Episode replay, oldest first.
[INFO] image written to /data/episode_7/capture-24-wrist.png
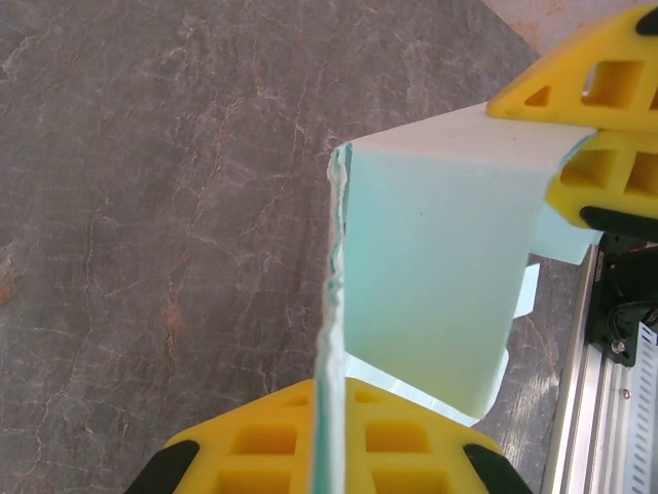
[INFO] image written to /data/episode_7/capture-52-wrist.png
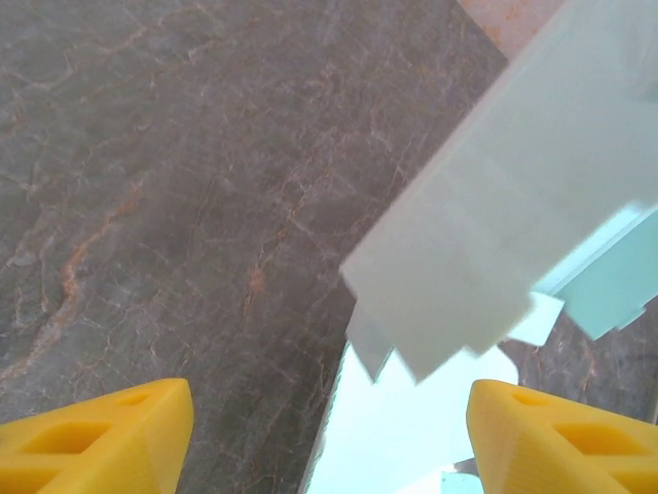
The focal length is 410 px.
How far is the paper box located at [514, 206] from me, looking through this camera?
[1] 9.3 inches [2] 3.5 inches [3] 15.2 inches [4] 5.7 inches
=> 2
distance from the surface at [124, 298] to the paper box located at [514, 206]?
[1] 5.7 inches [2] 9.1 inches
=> 2
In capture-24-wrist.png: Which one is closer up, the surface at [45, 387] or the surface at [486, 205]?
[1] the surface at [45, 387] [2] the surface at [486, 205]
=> 2
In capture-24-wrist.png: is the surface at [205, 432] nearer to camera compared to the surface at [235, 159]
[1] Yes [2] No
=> 1
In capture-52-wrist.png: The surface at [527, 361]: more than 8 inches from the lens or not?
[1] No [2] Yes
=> 2
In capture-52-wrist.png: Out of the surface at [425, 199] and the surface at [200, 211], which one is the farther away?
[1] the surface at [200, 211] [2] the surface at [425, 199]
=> 1
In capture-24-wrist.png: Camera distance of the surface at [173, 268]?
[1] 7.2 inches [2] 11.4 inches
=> 2
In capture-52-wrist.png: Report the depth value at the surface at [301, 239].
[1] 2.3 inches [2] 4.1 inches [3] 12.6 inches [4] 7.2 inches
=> 3
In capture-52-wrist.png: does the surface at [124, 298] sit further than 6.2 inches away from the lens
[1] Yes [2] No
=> 1
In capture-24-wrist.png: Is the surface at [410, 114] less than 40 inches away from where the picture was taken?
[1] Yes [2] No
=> 1
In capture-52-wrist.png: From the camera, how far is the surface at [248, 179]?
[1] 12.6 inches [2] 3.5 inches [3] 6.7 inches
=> 1
